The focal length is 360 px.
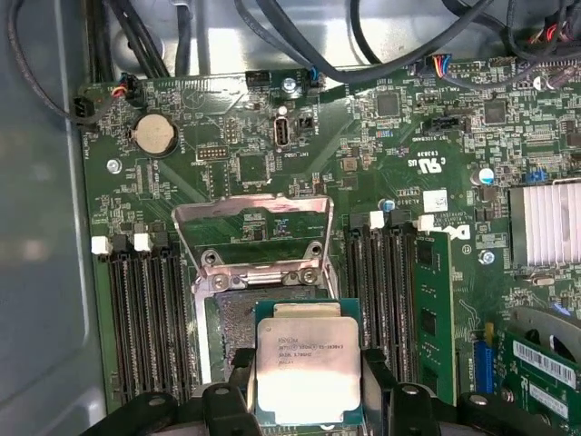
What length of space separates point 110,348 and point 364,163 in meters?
0.167

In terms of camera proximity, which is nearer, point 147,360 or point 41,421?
point 41,421

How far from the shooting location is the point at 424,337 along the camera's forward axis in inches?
7.15

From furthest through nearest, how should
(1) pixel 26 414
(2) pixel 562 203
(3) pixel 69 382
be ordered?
(2) pixel 562 203
(3) pixel 69 382
(1) pixel 26 414

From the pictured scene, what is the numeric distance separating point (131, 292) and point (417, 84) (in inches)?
7.38

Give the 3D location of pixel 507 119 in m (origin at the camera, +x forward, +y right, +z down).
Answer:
(0.193, 0.119, -0.056)

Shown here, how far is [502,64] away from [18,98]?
0.233 metres

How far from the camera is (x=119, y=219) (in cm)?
18.9

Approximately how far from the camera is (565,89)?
193mm

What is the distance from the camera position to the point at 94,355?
18.7 centimetres

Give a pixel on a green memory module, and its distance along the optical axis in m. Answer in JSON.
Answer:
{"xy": [434, 309], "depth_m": 0.172}

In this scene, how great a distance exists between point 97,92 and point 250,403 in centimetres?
16.9

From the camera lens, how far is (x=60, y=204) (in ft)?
0.559

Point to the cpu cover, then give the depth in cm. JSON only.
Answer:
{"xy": [252, 238], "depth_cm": 19.1}

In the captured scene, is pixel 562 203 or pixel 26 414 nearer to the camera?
pixel 26 414

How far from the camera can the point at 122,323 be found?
0.612 ft

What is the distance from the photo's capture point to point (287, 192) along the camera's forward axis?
191 mm

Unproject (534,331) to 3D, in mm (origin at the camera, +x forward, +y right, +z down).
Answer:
(159, 110, 49)

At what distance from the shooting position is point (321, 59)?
0.160 meters
